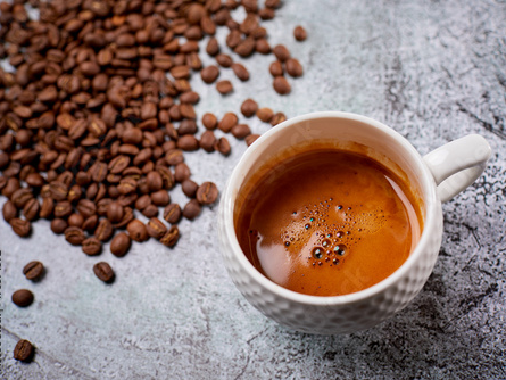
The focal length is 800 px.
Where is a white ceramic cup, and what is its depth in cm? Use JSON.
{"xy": [393, 155], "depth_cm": 31.4}
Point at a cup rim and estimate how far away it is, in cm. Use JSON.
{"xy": [353, 296], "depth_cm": 27.8}
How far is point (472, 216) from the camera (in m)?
0.36
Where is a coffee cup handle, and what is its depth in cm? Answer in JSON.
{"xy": [457, 164], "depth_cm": 29.4}
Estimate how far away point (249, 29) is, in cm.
41.6
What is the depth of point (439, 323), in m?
0.35
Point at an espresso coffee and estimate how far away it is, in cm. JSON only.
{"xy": [326, 221], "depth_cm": 32.1}
